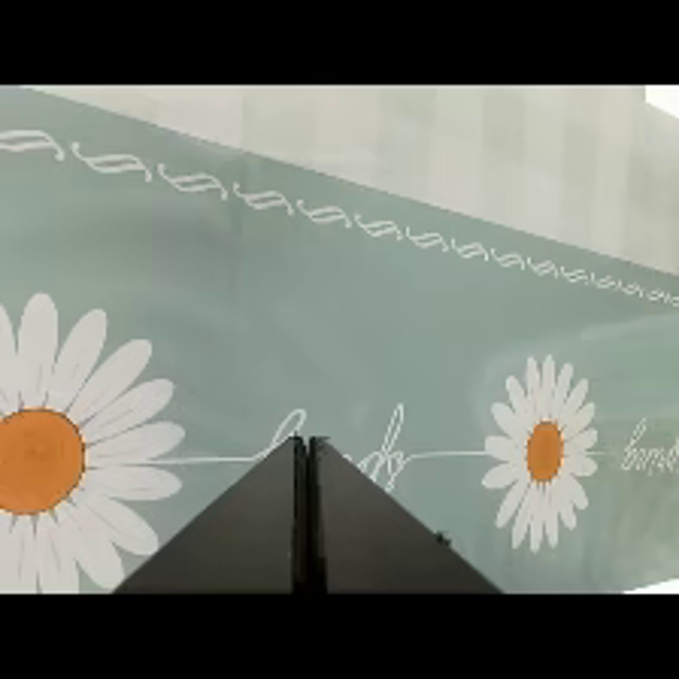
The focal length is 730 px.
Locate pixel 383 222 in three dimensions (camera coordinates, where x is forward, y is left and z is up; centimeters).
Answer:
(36.6, -3.4, 6.5)

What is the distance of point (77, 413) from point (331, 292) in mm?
133

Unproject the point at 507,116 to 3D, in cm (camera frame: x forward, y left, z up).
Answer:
(42.1, -11.1, 13.6)

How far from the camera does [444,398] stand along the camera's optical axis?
39.7 cm

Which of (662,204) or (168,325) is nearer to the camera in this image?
(168,325)

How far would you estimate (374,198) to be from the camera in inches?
14.25

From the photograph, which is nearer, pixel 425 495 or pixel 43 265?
pixel 43 265

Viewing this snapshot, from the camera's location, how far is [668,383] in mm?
546

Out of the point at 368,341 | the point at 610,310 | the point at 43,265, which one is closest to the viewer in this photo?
the point at 43,265

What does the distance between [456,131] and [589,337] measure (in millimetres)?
175

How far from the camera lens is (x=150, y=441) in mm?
292

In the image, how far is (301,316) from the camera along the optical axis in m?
0.337

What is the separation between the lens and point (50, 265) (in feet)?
0.873

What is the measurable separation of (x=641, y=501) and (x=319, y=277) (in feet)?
1.078

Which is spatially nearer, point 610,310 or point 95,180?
point 95,180

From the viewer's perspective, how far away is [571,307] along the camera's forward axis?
18.40 inches

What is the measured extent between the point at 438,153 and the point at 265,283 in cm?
13.2

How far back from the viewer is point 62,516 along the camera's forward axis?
27.0cm

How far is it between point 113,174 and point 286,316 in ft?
0.321

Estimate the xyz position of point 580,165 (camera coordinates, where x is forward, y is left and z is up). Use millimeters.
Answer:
(467, -169, 120)

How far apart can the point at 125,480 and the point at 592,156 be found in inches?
14.35

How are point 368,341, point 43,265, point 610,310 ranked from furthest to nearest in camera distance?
point 610,310 → point 368,341 → point 43,265

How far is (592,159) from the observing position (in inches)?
18.72
